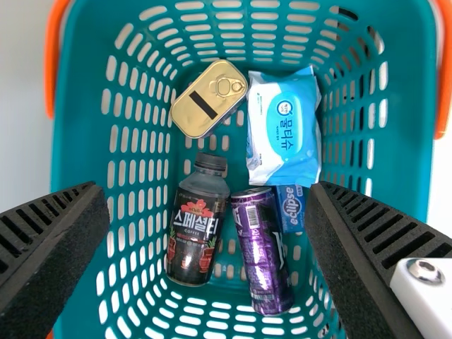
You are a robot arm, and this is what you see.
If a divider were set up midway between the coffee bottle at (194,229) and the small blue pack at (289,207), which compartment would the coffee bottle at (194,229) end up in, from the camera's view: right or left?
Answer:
Left
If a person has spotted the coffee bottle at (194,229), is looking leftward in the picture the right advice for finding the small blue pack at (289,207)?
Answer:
No
